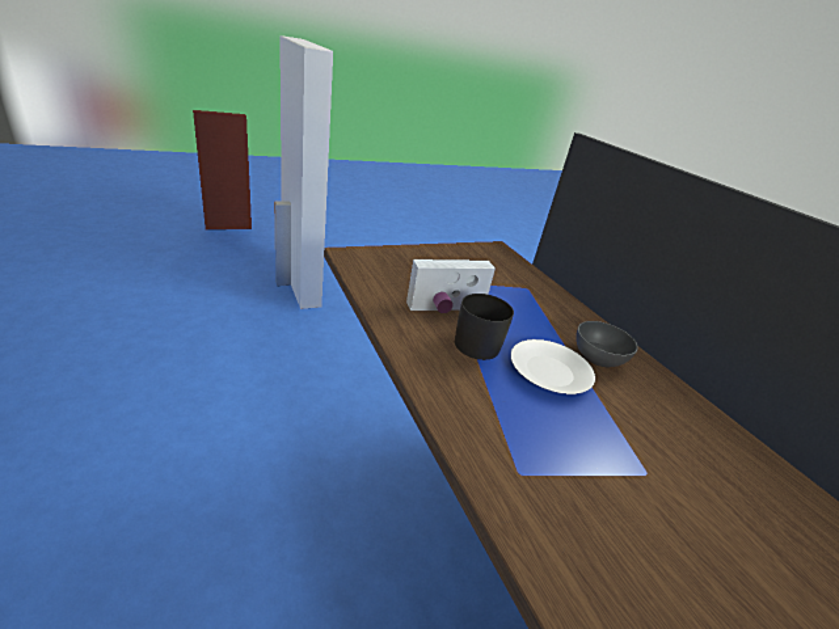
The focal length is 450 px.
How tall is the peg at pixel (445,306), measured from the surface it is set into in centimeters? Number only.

3.1

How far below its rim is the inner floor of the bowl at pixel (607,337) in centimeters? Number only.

4.2

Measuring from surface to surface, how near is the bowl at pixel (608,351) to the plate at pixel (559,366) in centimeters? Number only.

1.1

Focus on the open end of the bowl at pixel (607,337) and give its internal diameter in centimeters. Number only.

11.2

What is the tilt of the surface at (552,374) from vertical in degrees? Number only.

90

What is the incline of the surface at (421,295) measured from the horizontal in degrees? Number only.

90

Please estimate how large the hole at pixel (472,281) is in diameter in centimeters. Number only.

2.9

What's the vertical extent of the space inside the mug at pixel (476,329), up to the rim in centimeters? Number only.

8.4

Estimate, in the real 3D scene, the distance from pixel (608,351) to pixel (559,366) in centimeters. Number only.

14.0

